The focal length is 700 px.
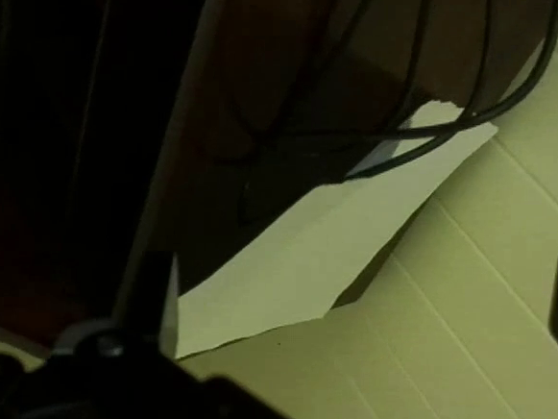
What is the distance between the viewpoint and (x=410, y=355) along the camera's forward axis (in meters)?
0.67

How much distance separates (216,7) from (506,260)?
0.35m

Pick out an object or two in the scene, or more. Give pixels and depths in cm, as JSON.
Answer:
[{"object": "pale sheet", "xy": [310, 249], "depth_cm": 55.0}]

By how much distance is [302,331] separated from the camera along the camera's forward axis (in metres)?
0.79

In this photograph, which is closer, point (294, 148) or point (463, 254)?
point (294, 148)

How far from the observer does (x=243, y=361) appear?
918 mm

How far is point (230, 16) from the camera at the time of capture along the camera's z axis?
0.32m

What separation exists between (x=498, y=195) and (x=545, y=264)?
0.200 ft

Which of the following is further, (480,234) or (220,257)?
(480,234)

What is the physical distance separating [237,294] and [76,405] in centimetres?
43.5

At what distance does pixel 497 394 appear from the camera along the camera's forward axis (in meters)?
0.60

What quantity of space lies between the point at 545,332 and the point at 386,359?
185mm

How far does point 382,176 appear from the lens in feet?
1.68

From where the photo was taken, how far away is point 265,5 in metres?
0.32

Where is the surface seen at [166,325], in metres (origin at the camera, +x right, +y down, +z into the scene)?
(-0.021, 0.022, 0.131)

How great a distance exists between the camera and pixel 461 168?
0.57 meters

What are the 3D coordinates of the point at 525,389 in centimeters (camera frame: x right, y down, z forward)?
(19.3, 14.1, 57.3)

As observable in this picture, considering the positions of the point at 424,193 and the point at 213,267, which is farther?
the point at 424,193
